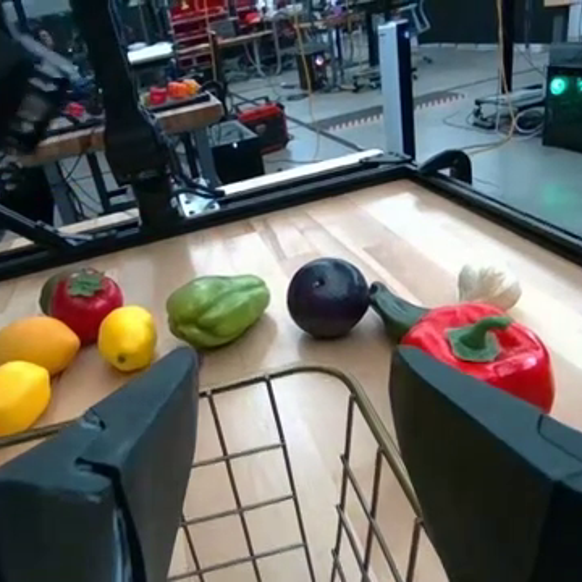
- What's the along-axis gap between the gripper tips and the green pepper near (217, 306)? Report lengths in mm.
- Only counting the approach direction, the green pepper near (217, 306) is forward of the fingertip plane by 314 millimeters.
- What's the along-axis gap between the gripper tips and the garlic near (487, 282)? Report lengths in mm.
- Only counting the approach direction, the garlic near (487, 282) is forward of the fingertip plane by 294 millimeters.
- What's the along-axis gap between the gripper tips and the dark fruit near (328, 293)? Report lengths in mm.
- Only counting the approach direction, the dark fruit near (328, 293) is forward of the fingertip plane by 301 millimeters.
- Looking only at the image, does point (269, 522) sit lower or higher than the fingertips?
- In the image, point (269, 522) appears lower than the fingertips.
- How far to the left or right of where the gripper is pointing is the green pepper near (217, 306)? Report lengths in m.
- In the left-right direction, the green pepper near (217, 306) is displaced from the claw by 0.030 meters to the left.
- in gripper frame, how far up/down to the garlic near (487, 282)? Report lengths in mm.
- The up/down offset of the garlic near (487, 282) from the tool axis, in the gripper's frame, is 83 millimeters down.
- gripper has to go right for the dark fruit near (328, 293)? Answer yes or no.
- yes
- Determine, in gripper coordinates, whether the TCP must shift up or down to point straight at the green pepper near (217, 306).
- For pointing at the green pepper near (217, 306), the required vertical shift in the gripper's frame is down.
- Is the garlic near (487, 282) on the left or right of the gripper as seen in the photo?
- With the gripper as reference, the garlic near (487, 282) sits to the right.
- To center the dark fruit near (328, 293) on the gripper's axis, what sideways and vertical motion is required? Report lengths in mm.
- The sideways and vertical offset from the gripper's axis to the dark fruit near (328, 293) is 61 millimeters to the right and 95 millimeters down.
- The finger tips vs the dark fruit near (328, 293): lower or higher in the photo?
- The finger tips are lower in the photo.
